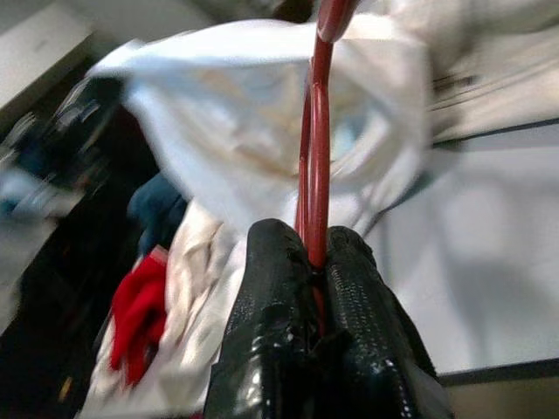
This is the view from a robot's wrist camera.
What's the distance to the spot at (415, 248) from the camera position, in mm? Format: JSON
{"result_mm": 221}

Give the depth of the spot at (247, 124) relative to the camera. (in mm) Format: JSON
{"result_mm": 281}

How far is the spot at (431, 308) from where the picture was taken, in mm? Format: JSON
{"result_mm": 191}

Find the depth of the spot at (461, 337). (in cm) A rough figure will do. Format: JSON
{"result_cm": 17}

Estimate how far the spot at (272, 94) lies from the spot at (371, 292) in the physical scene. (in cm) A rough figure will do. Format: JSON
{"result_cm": 23}

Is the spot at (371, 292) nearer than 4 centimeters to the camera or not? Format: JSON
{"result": false}

